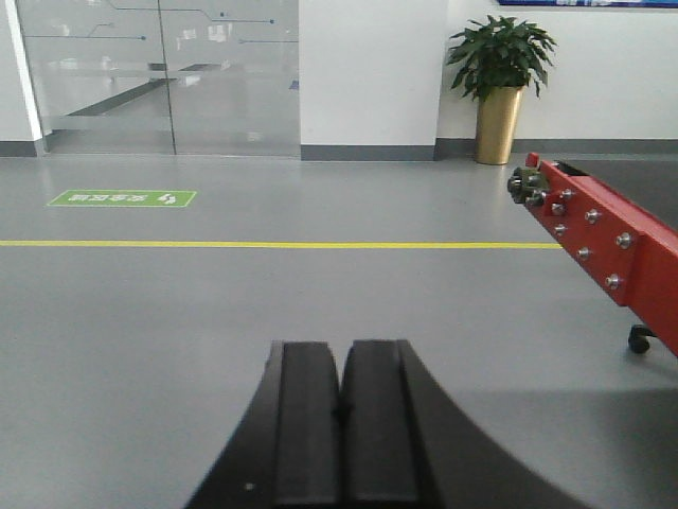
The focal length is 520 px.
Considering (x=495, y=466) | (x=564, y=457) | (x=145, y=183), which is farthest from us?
(x=145, y=183)

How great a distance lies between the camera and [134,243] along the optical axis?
2.366m

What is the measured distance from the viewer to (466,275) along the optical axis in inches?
83.34

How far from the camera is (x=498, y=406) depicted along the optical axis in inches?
56.23

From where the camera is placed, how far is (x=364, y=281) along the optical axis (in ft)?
6.734

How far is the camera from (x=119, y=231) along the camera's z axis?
2490 mm

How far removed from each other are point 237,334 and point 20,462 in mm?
667

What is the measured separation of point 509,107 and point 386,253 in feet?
5.686

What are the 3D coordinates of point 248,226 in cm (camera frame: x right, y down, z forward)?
(-43.4, -5.1, 255.5)

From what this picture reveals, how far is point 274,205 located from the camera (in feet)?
9.304

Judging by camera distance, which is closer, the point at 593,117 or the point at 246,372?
the point at 246,372

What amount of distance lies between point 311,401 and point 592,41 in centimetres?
407.5

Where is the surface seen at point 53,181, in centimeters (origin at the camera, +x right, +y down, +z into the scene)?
(-169.7, -32.9, 317.8)

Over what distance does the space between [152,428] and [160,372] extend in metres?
0.225

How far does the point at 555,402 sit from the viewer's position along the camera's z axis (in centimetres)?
144.4

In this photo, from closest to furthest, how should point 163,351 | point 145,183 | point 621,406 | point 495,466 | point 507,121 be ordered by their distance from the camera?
1. point 495,466
2. point 621,406
3. point 163,351
4. point 145,183
5. point 507,121

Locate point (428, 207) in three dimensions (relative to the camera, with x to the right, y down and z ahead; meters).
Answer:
(0.484, -0.158, 2.820)

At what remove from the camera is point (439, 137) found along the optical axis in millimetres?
3741

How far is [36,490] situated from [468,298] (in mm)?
1426

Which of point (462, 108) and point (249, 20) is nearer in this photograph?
point (249, 20)

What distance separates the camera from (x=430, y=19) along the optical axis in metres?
3.333

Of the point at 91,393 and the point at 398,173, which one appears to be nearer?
the point at 91,393

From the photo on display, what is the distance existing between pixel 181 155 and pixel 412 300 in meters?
2.379
